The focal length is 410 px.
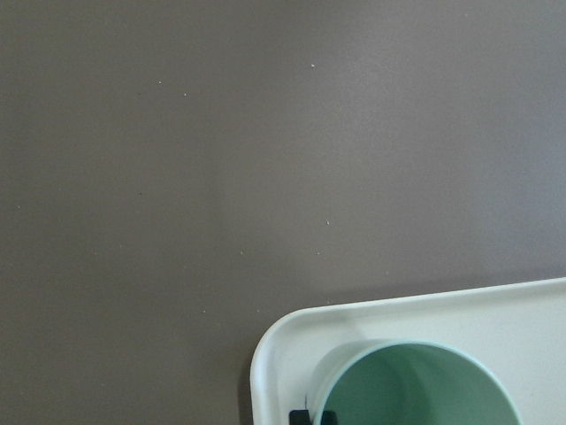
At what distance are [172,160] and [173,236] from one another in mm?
47

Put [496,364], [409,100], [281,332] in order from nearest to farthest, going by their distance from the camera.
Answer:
[281,332] → [496,364] → [409,100]

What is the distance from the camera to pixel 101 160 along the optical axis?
0.243 meters

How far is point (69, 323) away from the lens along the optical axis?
0.221m

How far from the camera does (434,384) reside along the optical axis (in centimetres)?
21.3

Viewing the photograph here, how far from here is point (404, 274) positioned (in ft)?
0.836

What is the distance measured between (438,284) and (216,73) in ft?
0.638

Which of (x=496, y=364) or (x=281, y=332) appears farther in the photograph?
(x=496, y=364)

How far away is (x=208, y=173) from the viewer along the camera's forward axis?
25.1 cm

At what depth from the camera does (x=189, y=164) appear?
9.86 inches

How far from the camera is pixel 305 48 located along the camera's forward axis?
0.920 feet

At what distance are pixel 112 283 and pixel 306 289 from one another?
110 millimetres

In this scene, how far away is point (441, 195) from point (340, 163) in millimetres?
71

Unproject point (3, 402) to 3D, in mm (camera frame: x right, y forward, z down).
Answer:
(-143, 208, 96)

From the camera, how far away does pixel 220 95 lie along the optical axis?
264 mm

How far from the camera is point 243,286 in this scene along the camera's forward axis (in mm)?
239

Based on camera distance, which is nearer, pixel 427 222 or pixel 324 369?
pixel 324 369

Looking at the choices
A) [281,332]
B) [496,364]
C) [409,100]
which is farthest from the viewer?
[409,100]

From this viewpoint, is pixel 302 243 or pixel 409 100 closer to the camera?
pixel 302 243

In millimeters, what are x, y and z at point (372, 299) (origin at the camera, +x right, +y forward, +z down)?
(54, 249, 51)

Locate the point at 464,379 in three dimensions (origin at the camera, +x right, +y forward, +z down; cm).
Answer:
(9.2, 20.8, 8.3)

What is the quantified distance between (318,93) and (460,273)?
0.148 metres
